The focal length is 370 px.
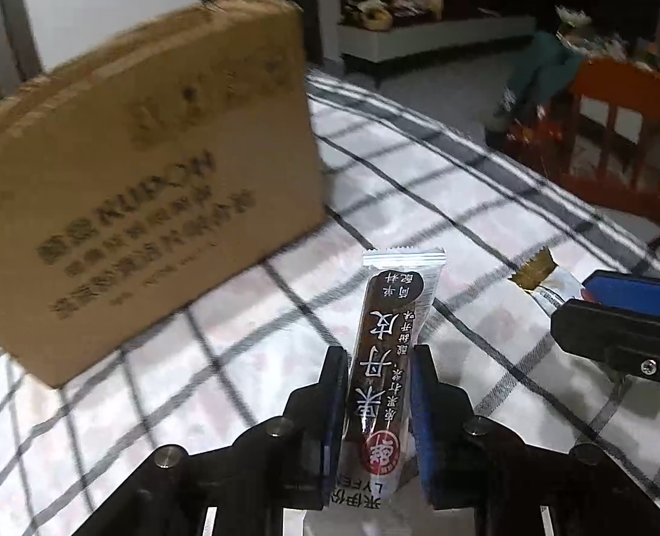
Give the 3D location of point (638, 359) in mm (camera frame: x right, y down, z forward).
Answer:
(82, 26, 72)

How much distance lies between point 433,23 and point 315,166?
8.009 ft

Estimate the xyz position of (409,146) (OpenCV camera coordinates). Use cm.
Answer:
(7.1, -11.1, 31.7)

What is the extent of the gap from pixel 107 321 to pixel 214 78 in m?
0.148

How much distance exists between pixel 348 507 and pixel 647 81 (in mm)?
559

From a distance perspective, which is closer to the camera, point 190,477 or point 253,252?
point 190,477

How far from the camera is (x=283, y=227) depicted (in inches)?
9.30

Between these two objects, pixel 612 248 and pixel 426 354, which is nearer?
pixel 426 354

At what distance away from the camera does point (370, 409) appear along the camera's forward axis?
10.9 cm

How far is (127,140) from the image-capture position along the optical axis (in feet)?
0.463

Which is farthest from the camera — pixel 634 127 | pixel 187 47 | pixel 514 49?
pixel 514 49

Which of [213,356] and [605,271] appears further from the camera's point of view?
[213,356]

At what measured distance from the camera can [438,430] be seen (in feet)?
0.252

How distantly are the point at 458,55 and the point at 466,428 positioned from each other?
3.034 metres

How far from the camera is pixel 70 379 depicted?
197mm

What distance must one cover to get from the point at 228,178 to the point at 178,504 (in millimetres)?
160

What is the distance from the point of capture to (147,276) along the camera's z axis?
0.634 feet

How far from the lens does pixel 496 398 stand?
0.540 ft

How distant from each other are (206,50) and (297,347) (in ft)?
0.514

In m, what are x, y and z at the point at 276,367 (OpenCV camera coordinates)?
(-0.030, 0.053, 0.195)

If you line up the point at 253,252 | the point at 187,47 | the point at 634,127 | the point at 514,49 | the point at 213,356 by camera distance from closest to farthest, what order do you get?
the point at 187,47, the point at 213,356, the point at 253,252, the point at 634,127, the point at 514,49

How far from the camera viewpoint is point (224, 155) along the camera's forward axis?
0.582ft

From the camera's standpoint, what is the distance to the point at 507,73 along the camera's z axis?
87.05 inches
